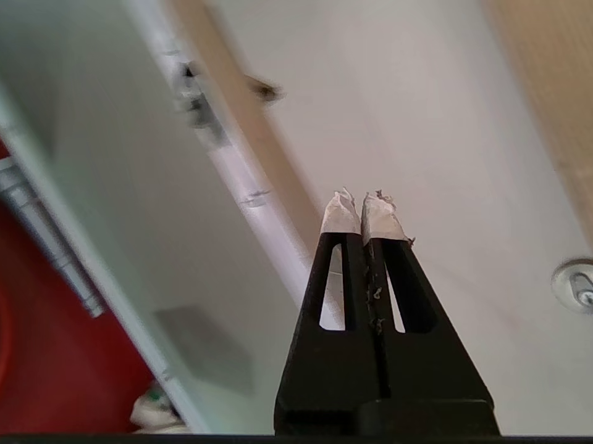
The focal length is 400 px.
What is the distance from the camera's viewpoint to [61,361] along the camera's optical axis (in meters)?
0.73

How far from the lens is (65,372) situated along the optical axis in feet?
2.40

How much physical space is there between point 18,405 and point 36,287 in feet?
0.63

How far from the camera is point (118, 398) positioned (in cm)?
77.4

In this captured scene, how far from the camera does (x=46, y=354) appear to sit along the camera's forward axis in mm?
723

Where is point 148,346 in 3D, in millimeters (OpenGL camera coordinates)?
(-236, -201, -659)

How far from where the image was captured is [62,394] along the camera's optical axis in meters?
0.72

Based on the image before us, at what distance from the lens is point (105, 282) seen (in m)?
0.65

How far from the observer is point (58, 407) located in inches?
28.19

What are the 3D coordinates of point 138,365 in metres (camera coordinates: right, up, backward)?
(-0.308, -0.284, -0.806)

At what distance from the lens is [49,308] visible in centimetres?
74.1

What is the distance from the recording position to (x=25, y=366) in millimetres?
697

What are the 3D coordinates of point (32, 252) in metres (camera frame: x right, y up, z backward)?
(-0.455, -0.053, -0.723)
